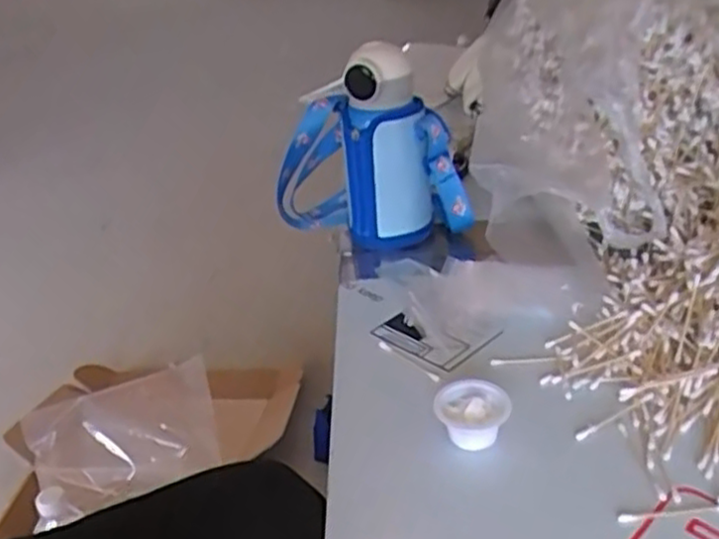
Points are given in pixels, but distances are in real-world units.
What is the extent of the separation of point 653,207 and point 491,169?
15.6 centimetres

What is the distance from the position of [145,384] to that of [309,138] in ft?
1.759

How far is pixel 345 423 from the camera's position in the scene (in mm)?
574

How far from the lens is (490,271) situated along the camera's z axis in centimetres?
70.6

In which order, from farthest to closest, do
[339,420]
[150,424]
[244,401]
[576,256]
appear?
[244,401]
[150,424]
[576,256]
[339,420]

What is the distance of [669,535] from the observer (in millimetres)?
453

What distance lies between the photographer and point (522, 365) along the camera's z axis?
1.972ft

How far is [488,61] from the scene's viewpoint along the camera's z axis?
2.837 feet

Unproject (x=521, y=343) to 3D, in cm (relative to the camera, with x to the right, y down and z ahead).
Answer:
(13.9, 6.3, 63.0)

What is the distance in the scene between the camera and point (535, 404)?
56.0 cm

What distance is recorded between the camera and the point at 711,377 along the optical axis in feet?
1.773

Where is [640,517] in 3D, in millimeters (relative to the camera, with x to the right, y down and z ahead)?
(177, 156, 461)

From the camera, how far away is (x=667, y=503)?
47.3 cm

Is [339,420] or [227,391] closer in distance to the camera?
[339,420]

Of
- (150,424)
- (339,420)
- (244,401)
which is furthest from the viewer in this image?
(244,401)

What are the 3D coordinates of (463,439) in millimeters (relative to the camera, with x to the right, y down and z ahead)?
(74, 121, 523)

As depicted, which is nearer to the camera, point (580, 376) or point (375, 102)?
point (580, 376)

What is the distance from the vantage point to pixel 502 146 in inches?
29.16

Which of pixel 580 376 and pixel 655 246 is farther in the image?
pixel 655 246

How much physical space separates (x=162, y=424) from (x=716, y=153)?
822 mm

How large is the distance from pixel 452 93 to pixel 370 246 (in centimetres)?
50.2

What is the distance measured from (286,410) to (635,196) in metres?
0.731

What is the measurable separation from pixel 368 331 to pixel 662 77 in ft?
1.230
